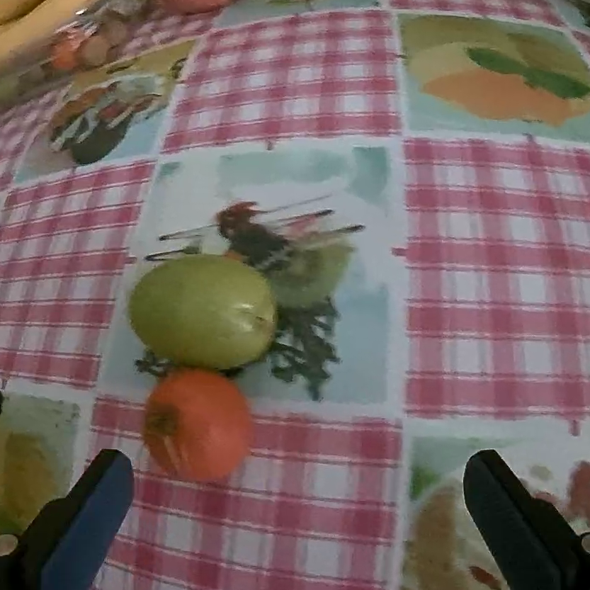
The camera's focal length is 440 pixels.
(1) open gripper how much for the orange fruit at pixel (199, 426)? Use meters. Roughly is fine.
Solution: Probably around 0.03 meters.
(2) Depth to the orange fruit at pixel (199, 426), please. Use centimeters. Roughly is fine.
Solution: The orange fruit at pixel (199, 426) sits about 12 centimeters away.
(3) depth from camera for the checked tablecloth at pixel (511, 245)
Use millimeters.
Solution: It's about 151 millimeters away.
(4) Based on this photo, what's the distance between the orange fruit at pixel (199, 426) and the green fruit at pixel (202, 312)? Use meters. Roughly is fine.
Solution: Close to 0.04 meters.
